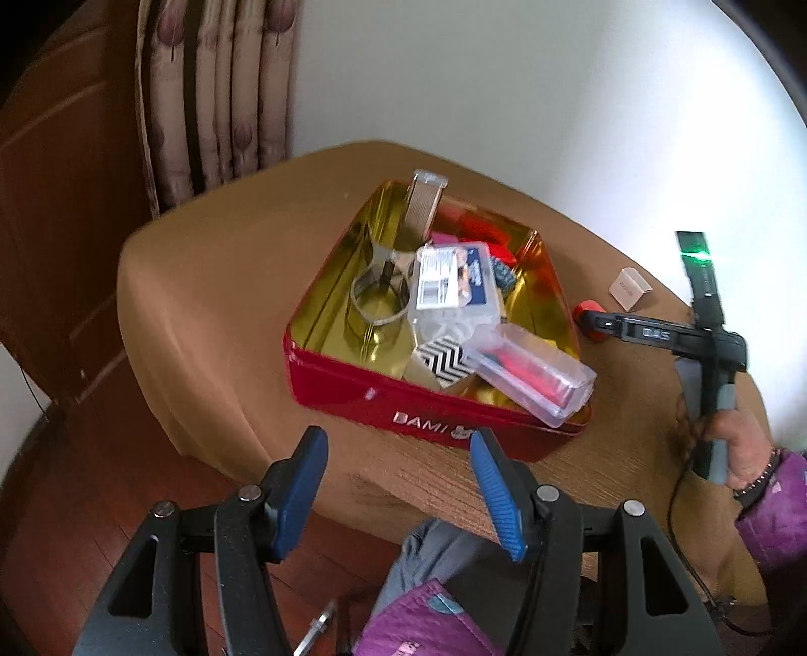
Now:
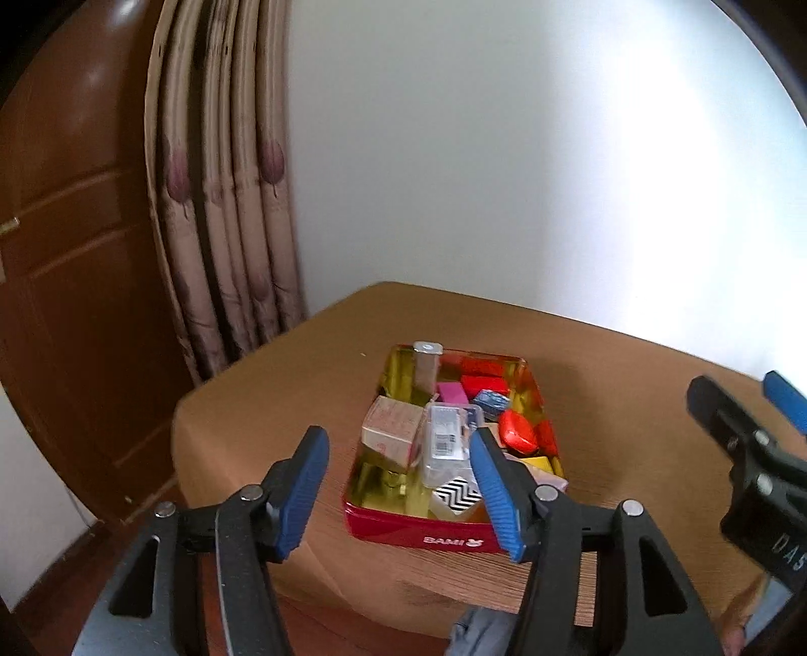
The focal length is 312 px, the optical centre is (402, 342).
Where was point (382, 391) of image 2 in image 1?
[364, 229]
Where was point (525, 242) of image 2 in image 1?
[547, 132]
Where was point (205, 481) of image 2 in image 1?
[144, 335]
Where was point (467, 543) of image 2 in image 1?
[450, 432]
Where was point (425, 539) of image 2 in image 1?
[395, 416]
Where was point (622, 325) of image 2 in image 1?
[629, 249]
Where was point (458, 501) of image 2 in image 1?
[446, 368]
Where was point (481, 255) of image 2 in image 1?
[495, 132]
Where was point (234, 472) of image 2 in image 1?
[169, 315]
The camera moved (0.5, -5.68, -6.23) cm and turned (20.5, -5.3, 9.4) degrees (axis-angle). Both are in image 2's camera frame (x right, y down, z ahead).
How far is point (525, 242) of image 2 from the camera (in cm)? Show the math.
Match in image 1: (547, 132)
Lens distortion: too large to triangulate
Depth ≈ 62.5 cm
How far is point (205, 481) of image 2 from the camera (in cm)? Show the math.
Match in image 1: (144, 335)
Lens distortion: too large to triangulate
Depth ≈ 35.8 cm
